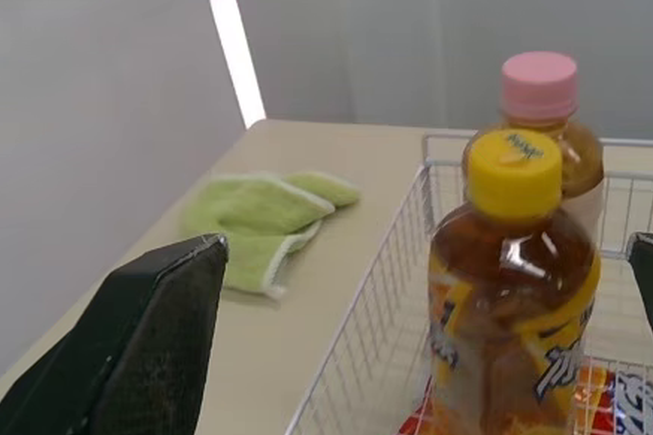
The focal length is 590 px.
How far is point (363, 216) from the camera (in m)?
0.658
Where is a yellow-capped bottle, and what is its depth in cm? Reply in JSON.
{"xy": [514, 265], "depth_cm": 19.4}
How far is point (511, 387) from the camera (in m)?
0.216
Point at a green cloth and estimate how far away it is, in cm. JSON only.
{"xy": [268, 216], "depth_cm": 61.0}
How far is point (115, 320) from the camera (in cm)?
6.6
